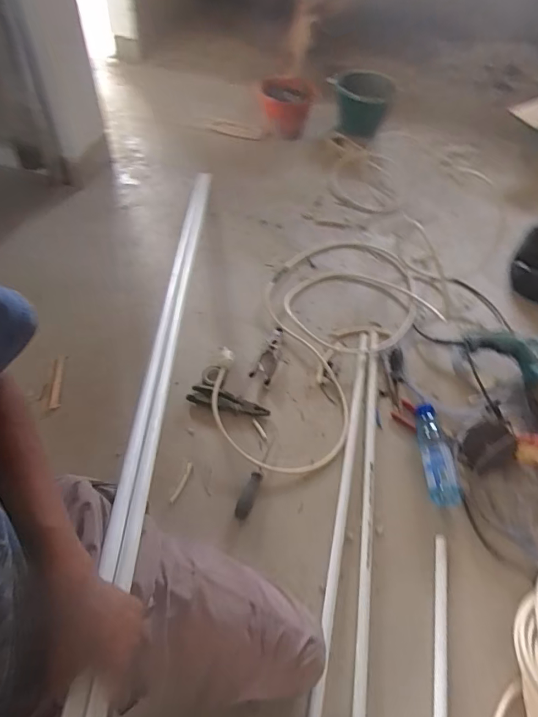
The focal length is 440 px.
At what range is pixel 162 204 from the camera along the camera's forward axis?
4.583 ft

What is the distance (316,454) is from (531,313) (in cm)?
77.6

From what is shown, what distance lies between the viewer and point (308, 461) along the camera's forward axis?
3.069 ft

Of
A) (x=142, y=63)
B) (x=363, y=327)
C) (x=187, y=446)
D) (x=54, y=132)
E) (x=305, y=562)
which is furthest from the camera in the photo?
(x=142, y=63)

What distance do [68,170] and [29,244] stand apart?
306 millimetres

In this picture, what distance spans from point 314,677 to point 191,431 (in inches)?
19.47

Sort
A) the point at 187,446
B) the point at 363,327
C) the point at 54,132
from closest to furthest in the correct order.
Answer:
1. the point at 187,446
2. the point at 363,327
3. the point at 54,132

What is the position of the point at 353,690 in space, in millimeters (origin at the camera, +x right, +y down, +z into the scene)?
(134, 526, 692)

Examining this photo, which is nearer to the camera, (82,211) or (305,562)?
(305,562)

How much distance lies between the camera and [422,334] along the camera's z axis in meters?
1.170

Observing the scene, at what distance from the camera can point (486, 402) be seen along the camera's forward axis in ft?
3.450

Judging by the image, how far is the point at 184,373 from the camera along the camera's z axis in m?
1.031

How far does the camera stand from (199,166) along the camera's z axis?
1.546 meters

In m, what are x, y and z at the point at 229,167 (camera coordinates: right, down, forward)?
(-0.144, -0.691, 1.578)

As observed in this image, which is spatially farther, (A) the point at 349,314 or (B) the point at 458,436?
(A) the point at 349,314

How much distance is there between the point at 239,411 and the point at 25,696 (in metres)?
0.618

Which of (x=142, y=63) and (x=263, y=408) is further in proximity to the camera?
(x=142, y=63)

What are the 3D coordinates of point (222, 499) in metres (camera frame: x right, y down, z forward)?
(-0.093, 0.282, 0.872)

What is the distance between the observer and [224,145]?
1629 millimetres

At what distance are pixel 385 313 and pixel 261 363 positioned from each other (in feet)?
1.292

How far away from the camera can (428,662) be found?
0.782m

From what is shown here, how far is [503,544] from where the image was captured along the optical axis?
2.778ft

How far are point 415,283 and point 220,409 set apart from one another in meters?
0.706
